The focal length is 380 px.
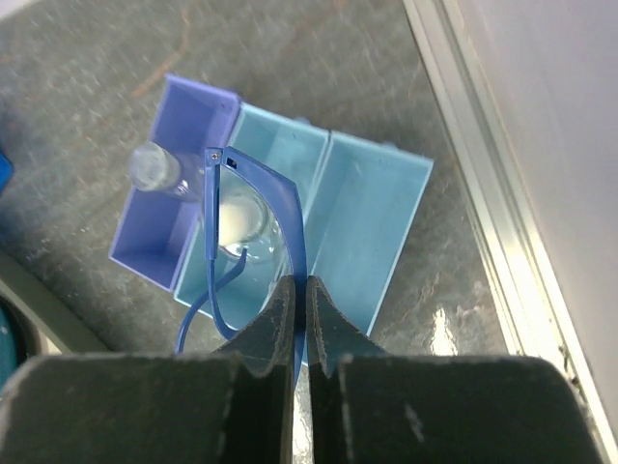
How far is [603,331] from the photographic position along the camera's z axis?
260 millimetres

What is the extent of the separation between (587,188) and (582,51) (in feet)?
0.252

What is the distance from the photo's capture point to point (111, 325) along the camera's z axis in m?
0.414

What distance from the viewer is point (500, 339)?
30.6 cm

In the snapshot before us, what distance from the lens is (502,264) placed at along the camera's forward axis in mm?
309

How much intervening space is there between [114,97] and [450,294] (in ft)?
1.338

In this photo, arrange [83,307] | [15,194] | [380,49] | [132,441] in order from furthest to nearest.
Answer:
[15,194]
[83,307]
[380,49]
[132,441]

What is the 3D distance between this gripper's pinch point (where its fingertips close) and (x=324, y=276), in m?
0.195

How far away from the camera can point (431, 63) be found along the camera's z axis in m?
0.331

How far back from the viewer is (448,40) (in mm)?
330

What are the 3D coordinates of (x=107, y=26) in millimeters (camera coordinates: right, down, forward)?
(-228, -235, 426)

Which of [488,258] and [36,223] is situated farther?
[36,223]

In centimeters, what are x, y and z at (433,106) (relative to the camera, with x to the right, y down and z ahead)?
(10.9, -10.9, 32.5)

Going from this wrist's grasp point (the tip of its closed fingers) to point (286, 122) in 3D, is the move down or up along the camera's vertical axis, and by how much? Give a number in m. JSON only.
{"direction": "up", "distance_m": 0.102}

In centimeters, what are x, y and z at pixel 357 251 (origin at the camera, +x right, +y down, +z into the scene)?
(4.5, 1.7, 33.5)

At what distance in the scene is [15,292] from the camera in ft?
1.231

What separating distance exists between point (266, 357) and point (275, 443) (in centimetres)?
1.9

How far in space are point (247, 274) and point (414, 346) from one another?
164 mm

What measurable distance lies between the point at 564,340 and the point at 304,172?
256 millimetres

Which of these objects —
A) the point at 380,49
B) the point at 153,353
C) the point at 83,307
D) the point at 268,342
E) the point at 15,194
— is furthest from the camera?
the point at 15,194

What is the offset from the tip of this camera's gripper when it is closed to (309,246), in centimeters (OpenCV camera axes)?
(0.4, -0.9, 17.6)

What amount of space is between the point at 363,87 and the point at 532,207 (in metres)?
0.177

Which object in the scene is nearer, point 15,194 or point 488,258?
point 488,258

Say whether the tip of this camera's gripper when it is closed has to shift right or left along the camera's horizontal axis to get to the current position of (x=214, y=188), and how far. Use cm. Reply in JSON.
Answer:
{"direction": "left", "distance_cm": 3.3}

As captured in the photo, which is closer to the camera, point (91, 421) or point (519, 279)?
point (91, 421)

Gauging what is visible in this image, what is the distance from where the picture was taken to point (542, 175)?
272 mm

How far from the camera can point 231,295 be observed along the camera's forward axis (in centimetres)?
35.2
